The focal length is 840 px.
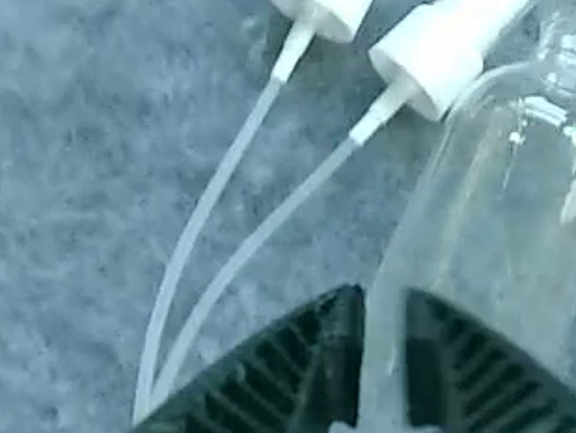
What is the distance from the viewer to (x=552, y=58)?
201mm

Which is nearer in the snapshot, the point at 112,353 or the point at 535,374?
the point at 535,374

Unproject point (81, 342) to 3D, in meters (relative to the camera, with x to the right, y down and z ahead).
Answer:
(-0.046, 0.028, 0.204)

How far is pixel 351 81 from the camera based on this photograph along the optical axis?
0.677ft

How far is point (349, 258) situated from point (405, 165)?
0.026 meters

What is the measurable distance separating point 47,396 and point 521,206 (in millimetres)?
116

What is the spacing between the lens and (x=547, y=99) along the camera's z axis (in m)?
0.200

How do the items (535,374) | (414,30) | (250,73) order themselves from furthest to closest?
(250,73) → (414,30) → (535,374)

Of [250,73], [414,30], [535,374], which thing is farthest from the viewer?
[250,73]

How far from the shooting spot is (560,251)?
0.637 feet

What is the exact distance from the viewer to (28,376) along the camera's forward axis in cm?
20.4

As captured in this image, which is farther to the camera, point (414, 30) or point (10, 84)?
point (10, 84)

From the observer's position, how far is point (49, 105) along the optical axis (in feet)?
0.699

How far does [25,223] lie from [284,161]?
61mm

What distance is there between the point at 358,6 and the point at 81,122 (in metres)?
0.072

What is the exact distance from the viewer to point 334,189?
0.203m

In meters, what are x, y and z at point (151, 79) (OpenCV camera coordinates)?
(-0.033, -0.034, 0.212)

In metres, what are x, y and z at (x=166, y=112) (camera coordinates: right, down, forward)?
(-0.029, -0.025, 0.210)

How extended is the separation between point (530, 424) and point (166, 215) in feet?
0.411

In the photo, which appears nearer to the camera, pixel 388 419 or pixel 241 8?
pixel 388 419

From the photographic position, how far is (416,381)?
12.0 centimetres

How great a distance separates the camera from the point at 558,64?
0.660 ft

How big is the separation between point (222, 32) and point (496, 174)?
0.076m
